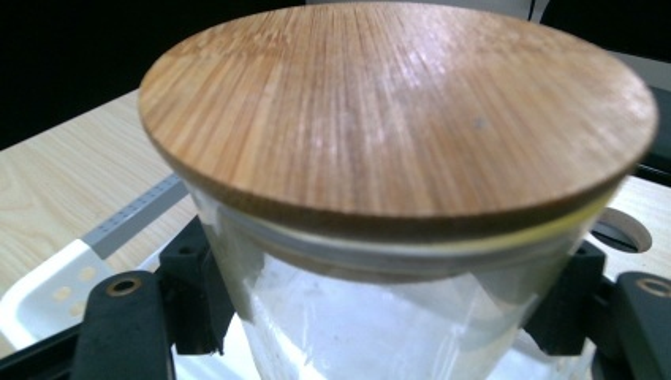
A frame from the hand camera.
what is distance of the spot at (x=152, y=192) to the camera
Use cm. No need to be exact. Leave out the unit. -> 21
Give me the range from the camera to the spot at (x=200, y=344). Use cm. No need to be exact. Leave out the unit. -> 7
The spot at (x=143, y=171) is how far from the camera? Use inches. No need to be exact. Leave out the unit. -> 13
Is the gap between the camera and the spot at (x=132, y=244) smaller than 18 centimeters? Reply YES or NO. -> NO
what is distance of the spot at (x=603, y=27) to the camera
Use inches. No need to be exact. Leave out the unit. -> 25
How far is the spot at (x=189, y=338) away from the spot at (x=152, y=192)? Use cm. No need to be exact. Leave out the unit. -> 17
